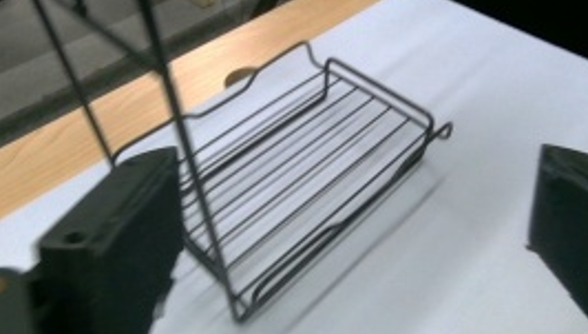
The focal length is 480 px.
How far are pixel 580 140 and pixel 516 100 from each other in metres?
0.065

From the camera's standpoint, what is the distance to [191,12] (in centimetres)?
168.9

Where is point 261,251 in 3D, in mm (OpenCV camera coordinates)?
(-22, 57, 332)

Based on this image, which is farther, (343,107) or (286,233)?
(343,107)

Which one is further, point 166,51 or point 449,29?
point 166,51

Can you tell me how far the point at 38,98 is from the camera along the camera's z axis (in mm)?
1384

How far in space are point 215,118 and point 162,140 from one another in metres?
0.049

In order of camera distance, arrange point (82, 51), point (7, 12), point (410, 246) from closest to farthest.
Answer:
1. point (410, 246)
2. point (82, 51)
3. point (7, 12)

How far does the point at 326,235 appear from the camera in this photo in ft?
1.116

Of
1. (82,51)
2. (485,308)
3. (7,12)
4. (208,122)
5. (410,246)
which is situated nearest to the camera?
(485,308)

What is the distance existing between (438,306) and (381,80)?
23.0 centimetres

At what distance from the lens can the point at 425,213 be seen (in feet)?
1.156

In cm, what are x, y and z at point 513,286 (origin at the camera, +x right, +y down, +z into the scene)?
(14.4, 7.8, 31.2)

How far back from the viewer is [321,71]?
452 millimetres

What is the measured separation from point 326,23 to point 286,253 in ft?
1.067

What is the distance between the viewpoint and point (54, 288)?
66 mm

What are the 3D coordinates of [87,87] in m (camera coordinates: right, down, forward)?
(-0.608, -0.235, 1.419)

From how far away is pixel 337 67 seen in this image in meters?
0.471

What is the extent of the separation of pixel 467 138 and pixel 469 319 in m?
0.163

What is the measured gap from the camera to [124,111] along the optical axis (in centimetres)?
45.5

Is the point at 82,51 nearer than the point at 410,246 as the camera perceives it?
No

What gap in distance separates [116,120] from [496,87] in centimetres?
35.9

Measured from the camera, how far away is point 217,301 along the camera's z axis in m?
0.308
